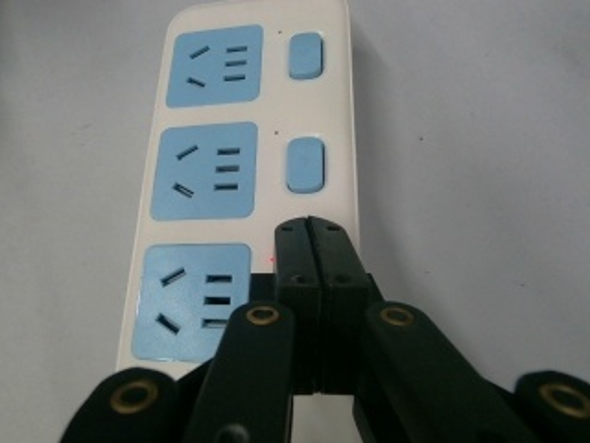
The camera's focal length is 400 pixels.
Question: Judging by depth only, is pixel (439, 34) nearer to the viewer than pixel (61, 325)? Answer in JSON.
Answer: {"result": false}

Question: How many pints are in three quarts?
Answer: There are six pints in three quarts.

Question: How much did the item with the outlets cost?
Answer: I can't tell its price from the photo.

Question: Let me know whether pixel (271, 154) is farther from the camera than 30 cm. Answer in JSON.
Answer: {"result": false}

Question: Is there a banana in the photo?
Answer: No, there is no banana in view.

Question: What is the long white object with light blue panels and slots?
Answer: It is a power strip.

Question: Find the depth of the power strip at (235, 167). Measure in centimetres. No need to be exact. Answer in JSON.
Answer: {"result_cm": 13}

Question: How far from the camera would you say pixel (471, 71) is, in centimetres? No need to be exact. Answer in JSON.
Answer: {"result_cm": 16}

